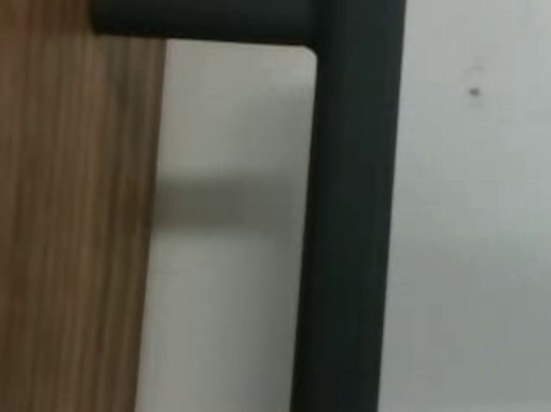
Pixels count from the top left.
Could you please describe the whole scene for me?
This is a close view of a dark bar, shaped like a handle, with one arm reaching across to a brown wood-grain surface on the left. Behind it is a plain, pale grey surface with a soft shadow and a small dark speck at the upper right.
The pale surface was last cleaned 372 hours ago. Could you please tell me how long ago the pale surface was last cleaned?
The pale surface was last cleaned 372 hours ago.
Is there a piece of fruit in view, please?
No, there isn't any.
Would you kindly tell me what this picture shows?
It shows a dark, handle-like bar beside a brown wood-grain surface, with a pale grey surface behind it.
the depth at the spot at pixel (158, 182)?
25.7 cm.
